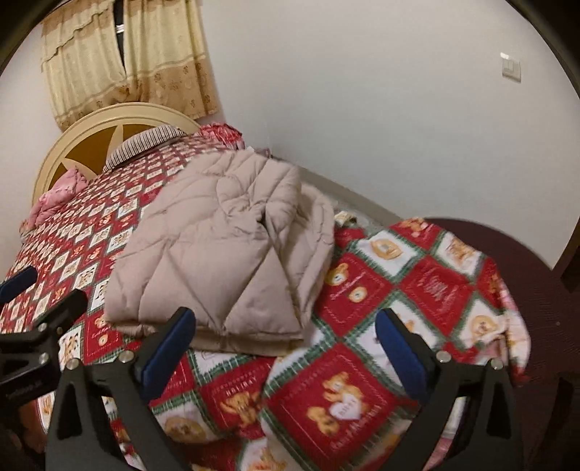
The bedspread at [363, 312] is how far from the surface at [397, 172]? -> Estimated: 986 millimeters.
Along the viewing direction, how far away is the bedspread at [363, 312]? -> Looks like 239 millimeters.
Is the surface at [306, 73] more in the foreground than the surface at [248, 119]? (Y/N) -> Y
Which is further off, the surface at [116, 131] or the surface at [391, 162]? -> The surface at [116, 131] is the more distant one.
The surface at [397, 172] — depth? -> About 975 millimeters from the camera.
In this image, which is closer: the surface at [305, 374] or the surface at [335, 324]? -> Closer: the surface at [305, 374]
